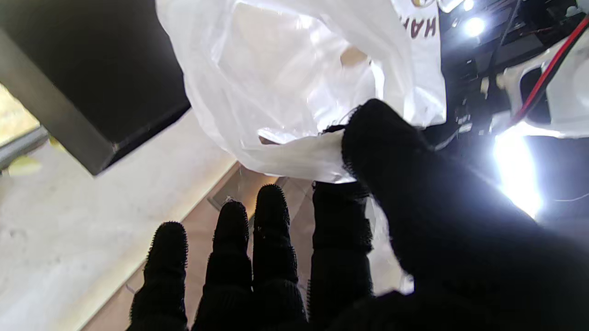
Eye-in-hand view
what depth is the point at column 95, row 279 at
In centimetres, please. 46.0 centimetres or so.
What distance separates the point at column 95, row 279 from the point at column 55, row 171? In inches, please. Straight line: 8.7 inches.
